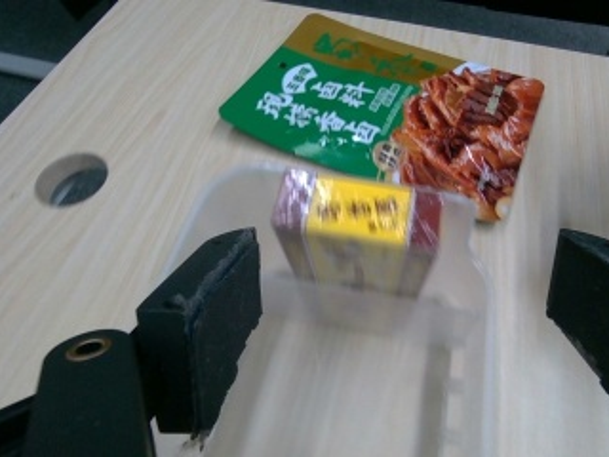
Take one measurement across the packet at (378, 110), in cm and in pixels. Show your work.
Actual span ≈ 22.6 cm
Endpoints: (255, 74), (523, 154)
Apparent span = √((523 − 255)² + (154 − 74)²) = 280 px
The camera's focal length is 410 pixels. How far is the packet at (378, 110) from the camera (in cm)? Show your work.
Distance = focal length × actual span ÷ apparent span = 410 × 22.6 ÷ 280 = 33.1 cm
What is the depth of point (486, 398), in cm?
18.1
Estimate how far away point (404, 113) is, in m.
0.326
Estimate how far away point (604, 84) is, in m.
0.372
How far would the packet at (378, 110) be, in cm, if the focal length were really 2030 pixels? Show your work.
Distance = focal length × actual span ÷ apparent span = 2030 × 22.6 ÷ 280 = 163.8 cm
